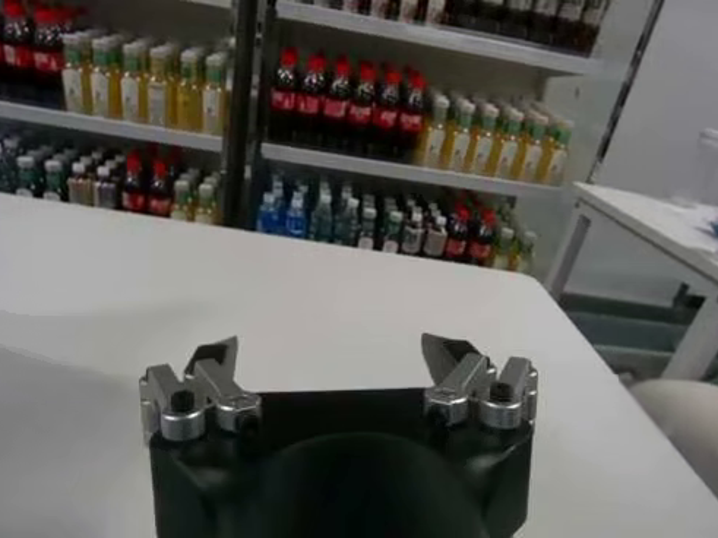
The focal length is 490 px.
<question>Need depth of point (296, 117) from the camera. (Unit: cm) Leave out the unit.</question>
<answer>132.7</answer>
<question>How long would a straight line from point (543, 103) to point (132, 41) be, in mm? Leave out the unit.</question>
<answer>1287</answer>
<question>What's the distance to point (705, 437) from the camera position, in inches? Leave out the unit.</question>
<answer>26.5</answer>
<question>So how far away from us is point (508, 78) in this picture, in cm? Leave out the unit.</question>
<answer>162.6</answer>
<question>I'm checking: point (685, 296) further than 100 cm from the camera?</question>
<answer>Yep</answer>
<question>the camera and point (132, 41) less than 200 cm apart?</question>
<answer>Yep</answer>
